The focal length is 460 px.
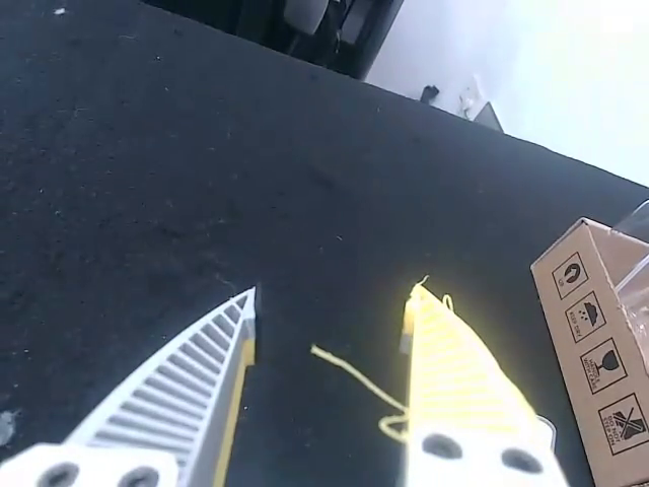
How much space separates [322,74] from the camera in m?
0.405

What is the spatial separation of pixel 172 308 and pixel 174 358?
124 millimetres

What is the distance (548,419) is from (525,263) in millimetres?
120

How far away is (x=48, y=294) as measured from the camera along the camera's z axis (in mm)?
196

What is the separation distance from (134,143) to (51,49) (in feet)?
0.308

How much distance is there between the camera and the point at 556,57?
1.101 m

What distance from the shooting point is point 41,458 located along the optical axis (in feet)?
0.212

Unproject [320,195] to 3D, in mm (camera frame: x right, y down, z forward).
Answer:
(6, -27, 301)

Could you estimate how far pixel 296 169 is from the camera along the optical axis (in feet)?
1.012

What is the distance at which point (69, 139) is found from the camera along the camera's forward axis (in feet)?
0.835

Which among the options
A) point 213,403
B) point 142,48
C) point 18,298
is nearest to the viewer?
point 213,403

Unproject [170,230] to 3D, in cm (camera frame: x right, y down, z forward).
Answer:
(-7.3, -0.3, 24.0)

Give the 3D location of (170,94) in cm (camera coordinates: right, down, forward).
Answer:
(-9.5, -9.5, 31.1)

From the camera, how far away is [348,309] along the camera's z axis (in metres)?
0.248

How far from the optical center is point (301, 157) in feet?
1.048

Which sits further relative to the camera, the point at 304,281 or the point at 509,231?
the point at 509,231

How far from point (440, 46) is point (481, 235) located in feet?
4.551

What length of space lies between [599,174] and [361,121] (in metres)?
0.278

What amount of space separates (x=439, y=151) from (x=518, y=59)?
1.033 m

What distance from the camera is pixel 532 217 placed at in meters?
0.376

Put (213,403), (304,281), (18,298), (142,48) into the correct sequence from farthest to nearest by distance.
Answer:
1. (142,48)
2. (304,281)
3. (18,298)
4. (213,403)

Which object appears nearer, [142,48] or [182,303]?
[182,303]

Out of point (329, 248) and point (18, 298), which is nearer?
point (18, 298)
